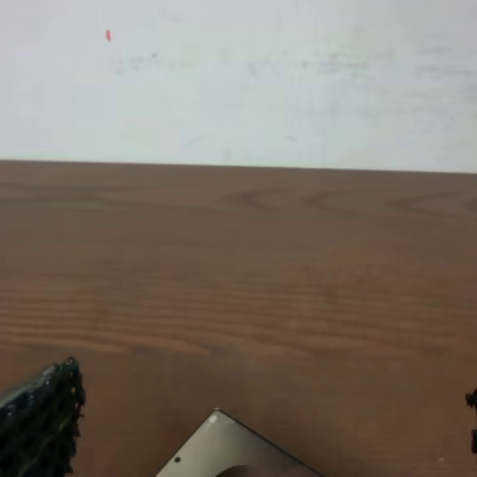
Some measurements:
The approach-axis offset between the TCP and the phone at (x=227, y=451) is 96 mm.
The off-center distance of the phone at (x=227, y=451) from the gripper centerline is 35 mm to the left.
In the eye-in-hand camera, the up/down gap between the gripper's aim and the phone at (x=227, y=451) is 145 mm down.
